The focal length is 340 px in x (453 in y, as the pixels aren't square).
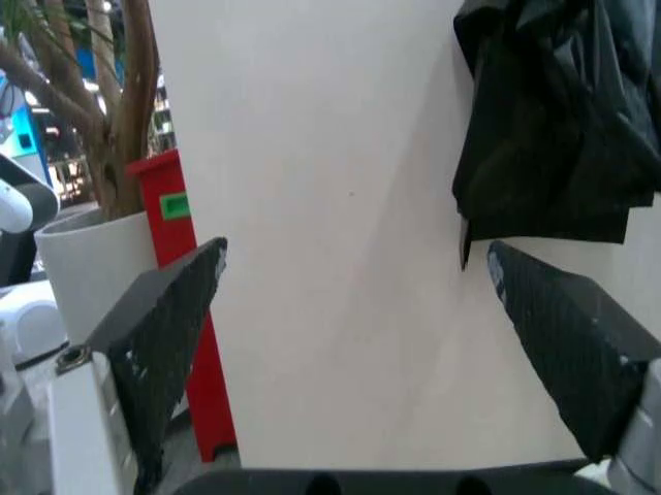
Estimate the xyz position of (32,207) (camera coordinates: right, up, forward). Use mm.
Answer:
(-1422, 147, 1602)

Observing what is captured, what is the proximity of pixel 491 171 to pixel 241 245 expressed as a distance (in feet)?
1.30

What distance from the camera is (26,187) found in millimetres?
1593

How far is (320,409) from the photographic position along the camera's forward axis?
64.0 centimetres

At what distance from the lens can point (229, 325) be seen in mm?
618

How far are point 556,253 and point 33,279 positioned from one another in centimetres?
218.3

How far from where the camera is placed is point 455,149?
52.6 centimetres

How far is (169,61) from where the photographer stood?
52.8 centimetres

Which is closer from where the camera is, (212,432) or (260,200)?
(260,200)

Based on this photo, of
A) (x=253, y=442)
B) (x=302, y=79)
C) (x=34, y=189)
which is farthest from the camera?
(x=34, y=189)

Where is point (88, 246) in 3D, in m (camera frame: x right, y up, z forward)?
(-0.550, 0.003, 0.764)

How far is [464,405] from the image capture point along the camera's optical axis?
0.62 metres

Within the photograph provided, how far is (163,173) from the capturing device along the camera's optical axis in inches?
27.81

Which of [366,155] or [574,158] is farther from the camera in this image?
[366,155]

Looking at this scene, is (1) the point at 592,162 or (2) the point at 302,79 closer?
(1) the point at 592,162

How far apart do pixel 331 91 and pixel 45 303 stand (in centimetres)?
168.8

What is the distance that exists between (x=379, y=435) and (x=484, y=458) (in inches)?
8.05

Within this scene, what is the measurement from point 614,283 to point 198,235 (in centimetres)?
70.7

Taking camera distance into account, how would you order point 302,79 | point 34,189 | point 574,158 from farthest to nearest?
point 34,189 → point 302,79 → point 574,158

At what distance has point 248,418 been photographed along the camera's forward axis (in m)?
0.66

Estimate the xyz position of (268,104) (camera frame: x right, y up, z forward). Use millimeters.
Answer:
(-95, 171, 531)

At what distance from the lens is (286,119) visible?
53.4cm

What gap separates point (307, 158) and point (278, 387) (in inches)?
12.84
